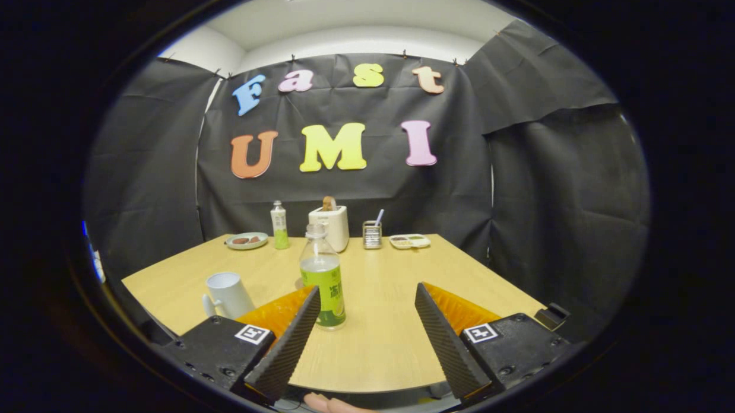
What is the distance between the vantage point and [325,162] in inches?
37.42

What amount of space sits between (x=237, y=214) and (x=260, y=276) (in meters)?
0.663

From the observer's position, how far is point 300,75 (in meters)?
0.899

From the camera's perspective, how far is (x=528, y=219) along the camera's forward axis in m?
0.620

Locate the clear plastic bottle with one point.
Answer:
(322,278)

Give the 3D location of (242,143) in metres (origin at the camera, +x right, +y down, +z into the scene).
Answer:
(-0.746, -0.437, 0.899)

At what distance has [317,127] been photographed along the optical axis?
945mm

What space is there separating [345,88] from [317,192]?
0.744 metres

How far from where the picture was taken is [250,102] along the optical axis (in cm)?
88.4

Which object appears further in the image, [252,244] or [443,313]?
[252,244]

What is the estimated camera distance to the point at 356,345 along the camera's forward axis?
0.207 metres

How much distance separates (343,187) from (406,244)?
0.461 m

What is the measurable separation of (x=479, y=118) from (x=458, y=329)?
120.1 centimetres

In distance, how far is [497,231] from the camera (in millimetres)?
843

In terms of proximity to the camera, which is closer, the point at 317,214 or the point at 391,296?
the point at 391,296

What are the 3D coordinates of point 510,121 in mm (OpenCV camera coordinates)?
(684, -478, 628)

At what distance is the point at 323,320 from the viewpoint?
245 millimetres

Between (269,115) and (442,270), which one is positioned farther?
(269,115)
